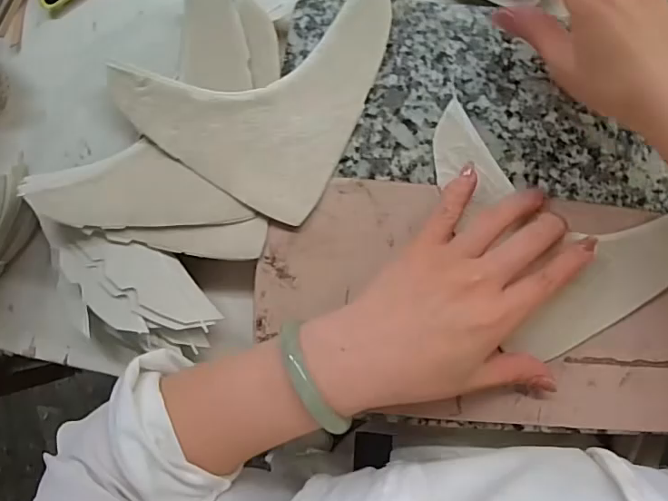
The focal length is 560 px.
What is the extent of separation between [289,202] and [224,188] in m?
0.044

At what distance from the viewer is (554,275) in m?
0.299

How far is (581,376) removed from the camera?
32.5 cm

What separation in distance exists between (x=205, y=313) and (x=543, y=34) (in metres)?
0.270

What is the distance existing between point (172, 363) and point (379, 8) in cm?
25.4

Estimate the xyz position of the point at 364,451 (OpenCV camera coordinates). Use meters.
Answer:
(0.016, 0.136, 0.368)

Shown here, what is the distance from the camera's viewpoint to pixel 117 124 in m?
0.355

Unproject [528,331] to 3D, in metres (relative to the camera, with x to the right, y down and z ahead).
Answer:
(0.121, 0.050, 0.332)

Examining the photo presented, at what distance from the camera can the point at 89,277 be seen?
1.215ft

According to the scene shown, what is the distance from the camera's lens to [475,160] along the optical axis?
0.339m

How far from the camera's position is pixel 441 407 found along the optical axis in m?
0.343

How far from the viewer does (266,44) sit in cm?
35.2

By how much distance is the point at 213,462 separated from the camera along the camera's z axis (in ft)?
0.992

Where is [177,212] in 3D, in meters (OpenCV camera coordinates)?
(-0.104, -0.025, 0.358)

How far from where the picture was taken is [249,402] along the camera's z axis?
287mm
